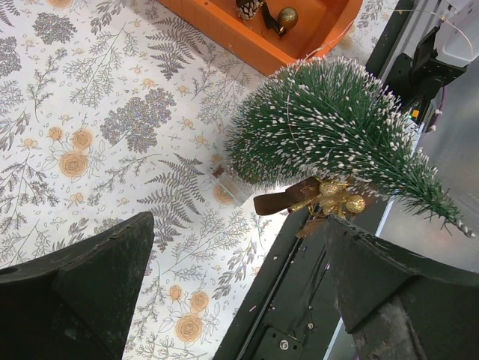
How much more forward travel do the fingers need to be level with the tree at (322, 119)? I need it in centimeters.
4.4 cm.

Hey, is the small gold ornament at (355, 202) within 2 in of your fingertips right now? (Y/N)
N.

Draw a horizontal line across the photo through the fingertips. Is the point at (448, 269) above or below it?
Below.

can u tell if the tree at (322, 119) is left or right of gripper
Right.

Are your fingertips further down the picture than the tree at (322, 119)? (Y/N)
Y.

